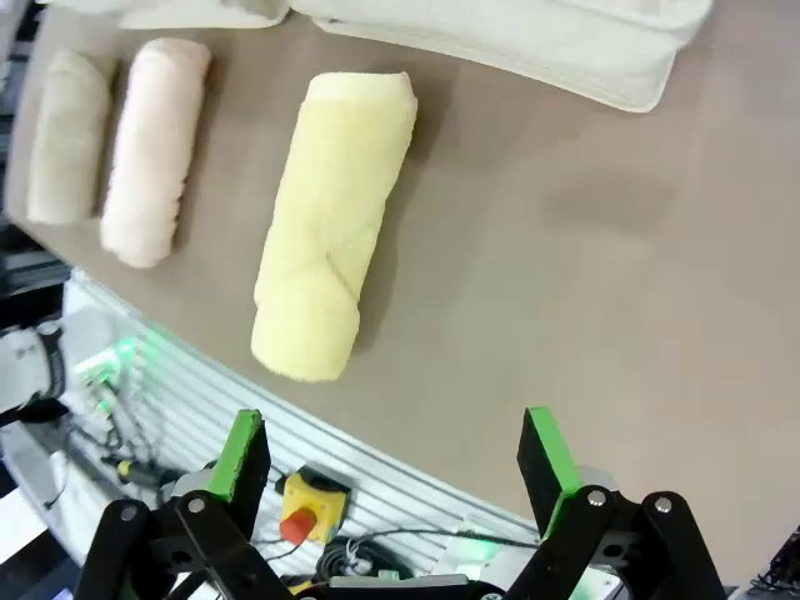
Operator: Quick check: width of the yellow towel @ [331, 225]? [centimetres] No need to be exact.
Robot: Approximately 7 cm.
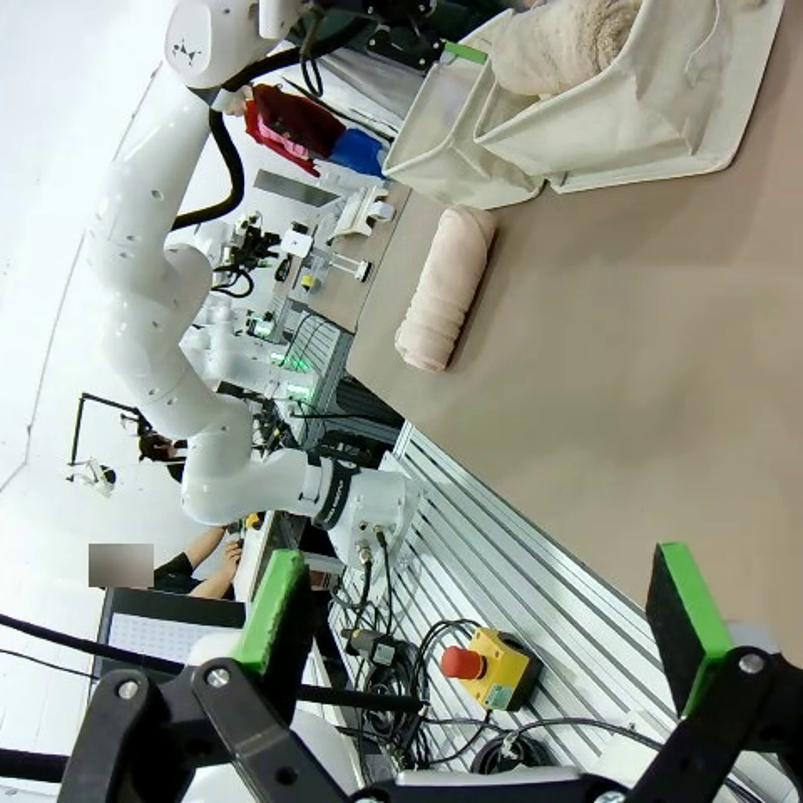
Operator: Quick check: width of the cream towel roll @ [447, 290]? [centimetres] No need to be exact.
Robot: Approximately 7 cm.
